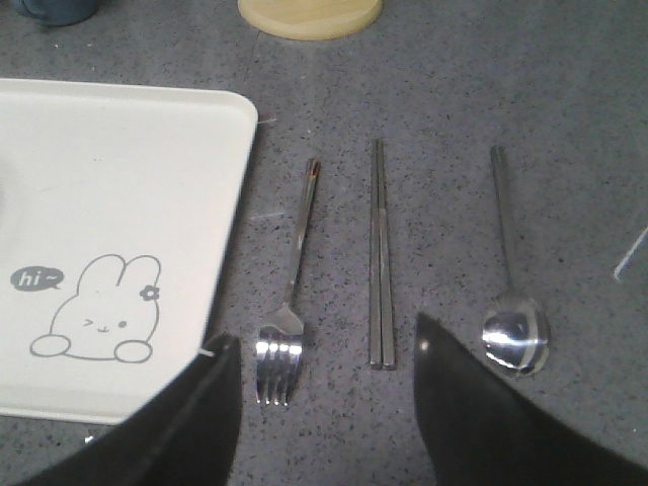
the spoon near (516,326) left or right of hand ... right
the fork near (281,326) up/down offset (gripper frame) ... 0.07 m down
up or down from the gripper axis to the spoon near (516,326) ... down
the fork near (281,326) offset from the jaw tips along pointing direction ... 0.14 m
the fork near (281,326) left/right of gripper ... left
